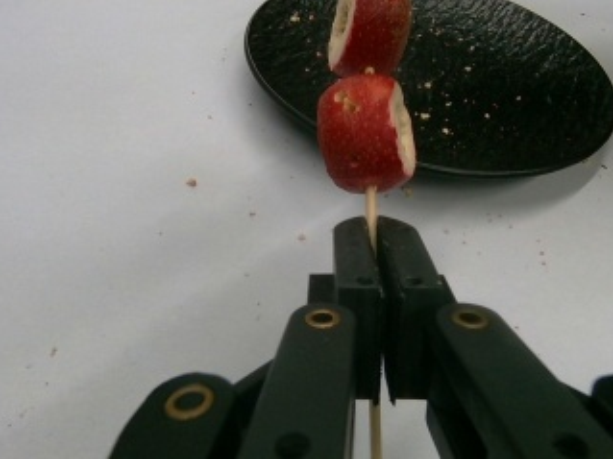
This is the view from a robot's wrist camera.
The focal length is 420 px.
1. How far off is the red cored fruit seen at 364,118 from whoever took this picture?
Around 8.4cm
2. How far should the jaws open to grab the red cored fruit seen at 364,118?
Around 2.0cm
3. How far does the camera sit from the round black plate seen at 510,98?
Around 23.6cm
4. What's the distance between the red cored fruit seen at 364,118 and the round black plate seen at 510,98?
Around 18.6cm
